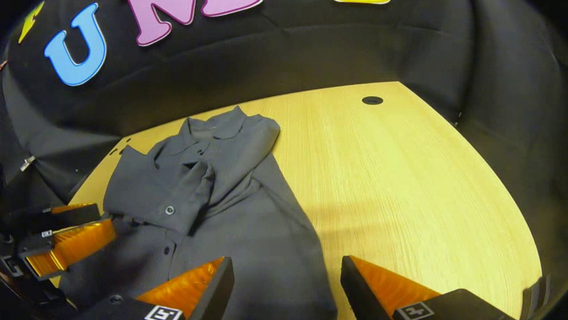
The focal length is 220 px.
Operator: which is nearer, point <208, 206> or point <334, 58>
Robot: point <208, 206>
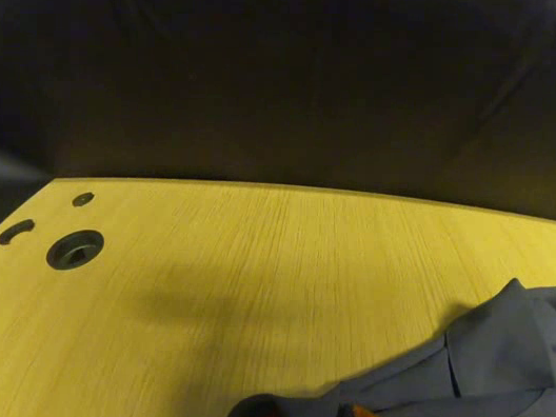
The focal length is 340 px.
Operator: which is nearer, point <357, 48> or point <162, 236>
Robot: point <357, 48>
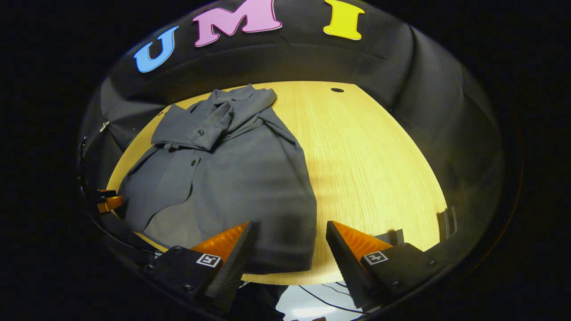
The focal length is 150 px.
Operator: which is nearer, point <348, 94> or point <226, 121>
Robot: point <226, 121>
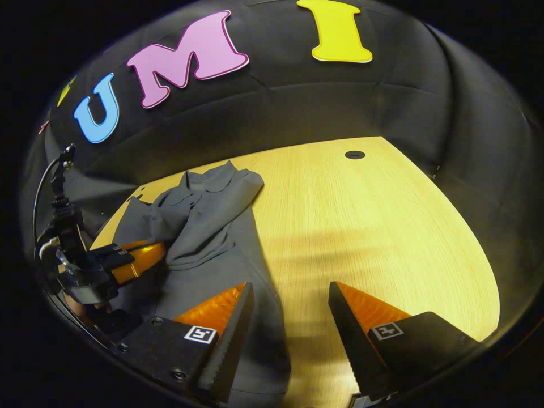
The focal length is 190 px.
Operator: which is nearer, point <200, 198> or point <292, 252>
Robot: point <292, 252>
